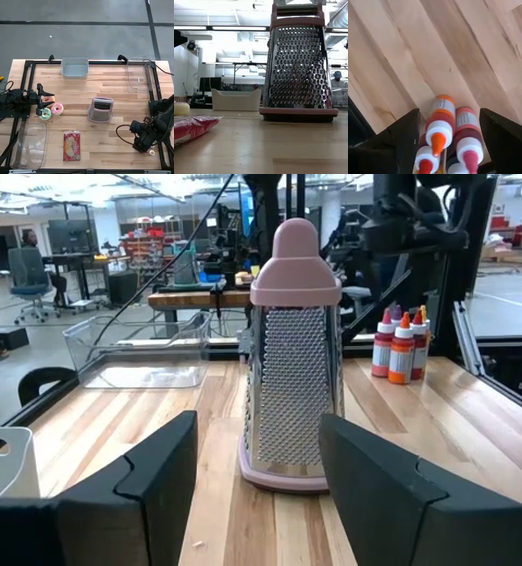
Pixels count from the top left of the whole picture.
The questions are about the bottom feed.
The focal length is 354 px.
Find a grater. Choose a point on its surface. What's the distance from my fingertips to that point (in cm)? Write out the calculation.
Where the fingertips would meet: at (261, 434), depth ≈ 11.0 cm
Grater: at (291, 370), depth ≈ 32.3 cm
Forward = object depth − fingertip depth = 32.3 − 11.0 = 21.3 cm
Right of the fingertips ≈ 4.7 cm
Down from the fingertips ≈ -2.2 cm
Straight-line distance = √(forward² + right² + down²) = √(21.3² + 4.7² + (-2.2)²) = 21.9 cm
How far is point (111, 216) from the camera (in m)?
4.216
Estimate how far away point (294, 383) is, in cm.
32.6
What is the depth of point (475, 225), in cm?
74.0
